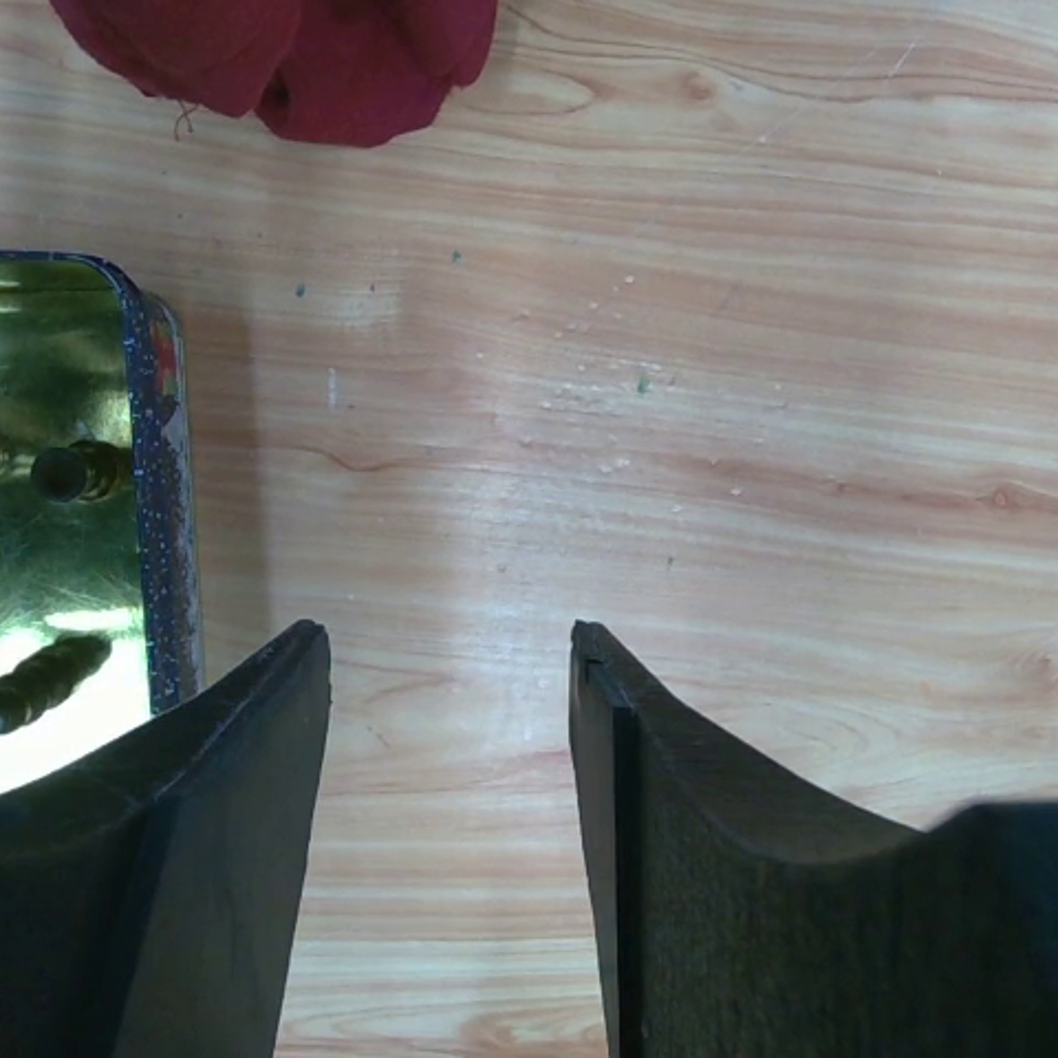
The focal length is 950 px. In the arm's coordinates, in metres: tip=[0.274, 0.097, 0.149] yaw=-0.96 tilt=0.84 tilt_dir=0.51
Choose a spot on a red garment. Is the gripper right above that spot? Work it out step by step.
Red garment: pixel (347, 67)
Where the gripper would land: (416, 573)
Offset right in the picture ≈ -0.019 m
Offset up in the picture ≈ 0.133 m
Picture right, in the arm's axes = (cos(yaw), sin(yaw)) = (cos(-0.96), sin(-0.96)) = (0.574, -0.819)
Picture up, in the arm's axes = (-sin(yaw), cos(yaw)) = (0.819, 0.574)
Move = offset right * picture right + offset up * picture up = -0.019 * (0.574, -0.819) + 0.133 * (0.819, 0.574) = (0.098, 0.092) m
Target = tip + move = (0.274, 0.097) + (0.098, 0.092) = (0.372, 0.189) m
Length of the move = sqrt(0.098^2 + 0.092^2) = 0.134 m
Lined up (within 0.02 m)? 0.134 >= 0.02, so no
